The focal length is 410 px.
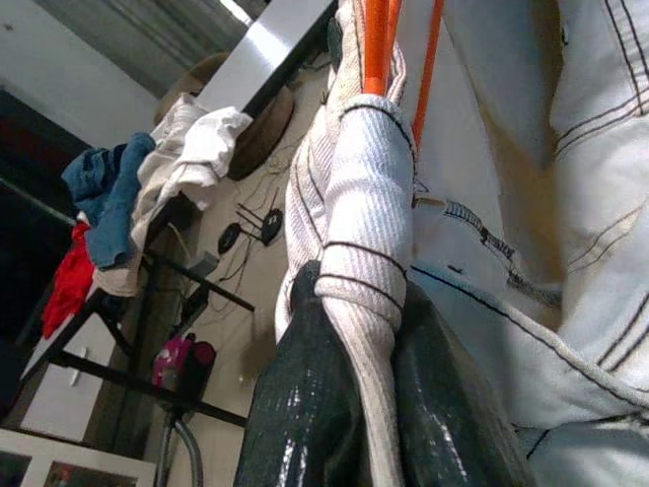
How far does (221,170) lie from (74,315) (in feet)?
1.53

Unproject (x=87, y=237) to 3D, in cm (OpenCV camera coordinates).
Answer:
(-48.6, -1.2, 82.0)

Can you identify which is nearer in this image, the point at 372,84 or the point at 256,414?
the point at 256,414

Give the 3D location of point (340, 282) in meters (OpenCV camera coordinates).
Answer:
(0.002, 0.006, 0.064)

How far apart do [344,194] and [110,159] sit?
956 millimetres

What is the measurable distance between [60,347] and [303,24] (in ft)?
2.80

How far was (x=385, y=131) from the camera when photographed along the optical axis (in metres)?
0.08

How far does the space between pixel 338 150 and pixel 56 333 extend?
3.359 ft

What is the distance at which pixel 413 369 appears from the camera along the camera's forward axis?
0.07 metres

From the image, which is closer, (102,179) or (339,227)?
(339,227)

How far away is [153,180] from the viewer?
2.618ft

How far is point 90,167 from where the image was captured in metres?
0.86

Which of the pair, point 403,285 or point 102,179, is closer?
point 403,285

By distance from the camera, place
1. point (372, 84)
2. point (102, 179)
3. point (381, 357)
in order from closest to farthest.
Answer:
1. point (381, 357)
2. point (372, 84)
3. point (102, 179)

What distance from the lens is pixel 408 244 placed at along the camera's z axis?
0.07 meters

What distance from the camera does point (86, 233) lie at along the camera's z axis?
83.5 centimetres

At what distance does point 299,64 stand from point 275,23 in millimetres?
281

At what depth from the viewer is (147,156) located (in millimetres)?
830

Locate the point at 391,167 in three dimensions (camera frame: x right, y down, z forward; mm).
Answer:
(11, -14, 74)

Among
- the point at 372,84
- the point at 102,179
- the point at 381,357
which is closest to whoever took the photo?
the point at 381,357

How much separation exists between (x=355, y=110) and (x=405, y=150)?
0.01 m

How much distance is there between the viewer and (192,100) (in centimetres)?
104.6

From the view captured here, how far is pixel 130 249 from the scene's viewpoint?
0.76 m
